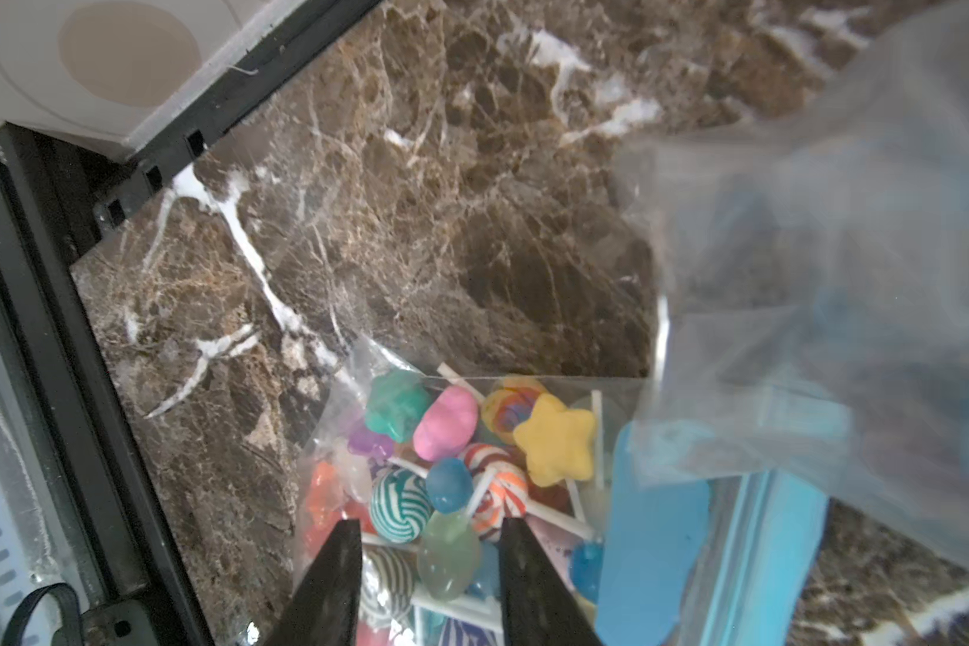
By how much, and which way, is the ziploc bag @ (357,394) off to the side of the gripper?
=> Left 2.5 centimeters
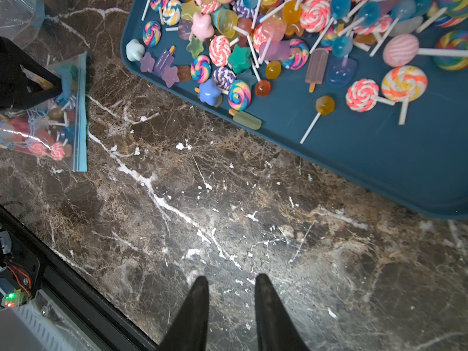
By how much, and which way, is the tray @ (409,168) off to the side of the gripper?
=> Right 14.1 centimeters
